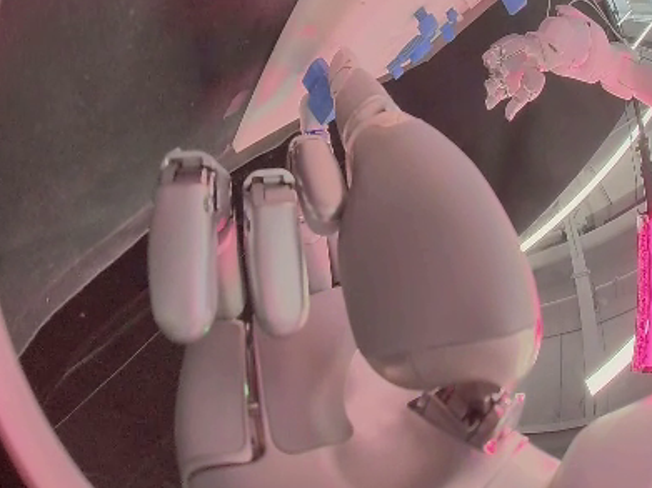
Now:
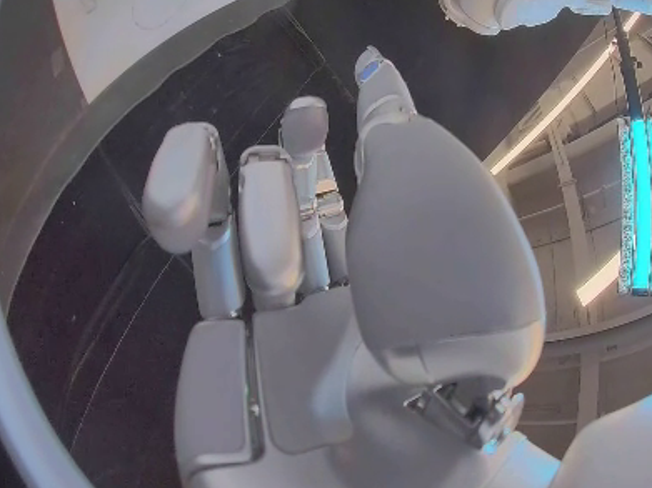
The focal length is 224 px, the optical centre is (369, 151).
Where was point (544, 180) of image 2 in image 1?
[558, 270]
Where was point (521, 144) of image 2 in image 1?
[538, 232]
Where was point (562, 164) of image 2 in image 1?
[577, 255]
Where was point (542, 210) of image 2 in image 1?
[555, 300]
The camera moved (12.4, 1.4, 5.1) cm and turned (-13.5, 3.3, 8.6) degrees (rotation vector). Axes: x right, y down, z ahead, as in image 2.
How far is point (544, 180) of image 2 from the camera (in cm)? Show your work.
Same point in image 1: (558, 270)
Lens distortion: too large to triangulate
Depth ~ 217.0 cm
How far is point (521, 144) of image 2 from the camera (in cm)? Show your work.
Same point in image 1: (538, 232)
Lens distortion: too large to triangulate
Depth ~ 205.5 cm
